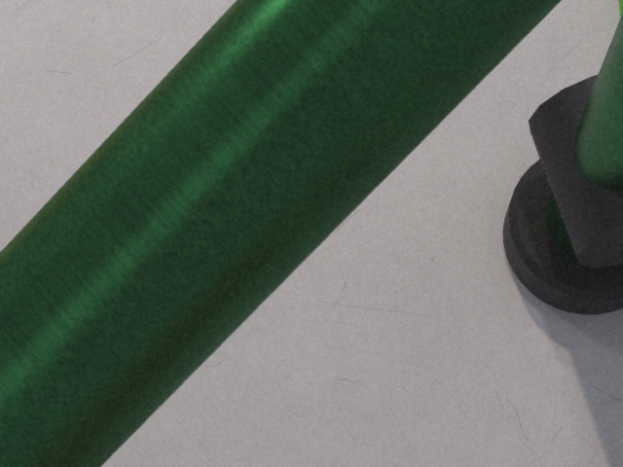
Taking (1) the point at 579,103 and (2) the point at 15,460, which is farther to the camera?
(1) the point at 579,103

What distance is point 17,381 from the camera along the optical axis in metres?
0.319

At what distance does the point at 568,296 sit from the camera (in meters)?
0.769

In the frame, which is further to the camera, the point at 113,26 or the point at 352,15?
the point at 113,26

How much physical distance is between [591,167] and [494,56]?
369 millimetres

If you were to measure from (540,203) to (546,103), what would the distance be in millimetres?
92

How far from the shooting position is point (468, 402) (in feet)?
2.543

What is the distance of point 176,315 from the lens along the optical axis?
31.8cm

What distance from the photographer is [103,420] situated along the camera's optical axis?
327 millimetres

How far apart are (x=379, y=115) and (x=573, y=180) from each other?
0.401 m

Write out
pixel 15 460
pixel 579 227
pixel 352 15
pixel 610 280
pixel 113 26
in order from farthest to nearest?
1. pixel 113 26
2. pixel 610 280
3. pixel 579 227
4. pixel 15 460
5. pixel 352 15

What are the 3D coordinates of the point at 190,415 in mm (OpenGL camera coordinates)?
(-70, -105, -773)

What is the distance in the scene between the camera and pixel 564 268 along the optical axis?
0.768m

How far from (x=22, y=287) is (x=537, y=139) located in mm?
445

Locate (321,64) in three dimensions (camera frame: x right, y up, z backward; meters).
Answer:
(0.002, 0.038, -0.303)

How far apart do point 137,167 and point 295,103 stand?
0.135ft

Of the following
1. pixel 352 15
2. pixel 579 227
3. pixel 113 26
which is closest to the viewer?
pixel 352 15

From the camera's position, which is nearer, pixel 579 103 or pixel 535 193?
pixel 579 103

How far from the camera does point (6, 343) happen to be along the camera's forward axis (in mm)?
320

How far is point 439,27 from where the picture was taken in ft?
0.993

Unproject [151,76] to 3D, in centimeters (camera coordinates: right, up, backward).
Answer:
(-10.2, 10.0, -85.4)

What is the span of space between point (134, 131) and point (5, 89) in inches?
21.88

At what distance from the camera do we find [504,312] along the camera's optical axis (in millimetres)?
795
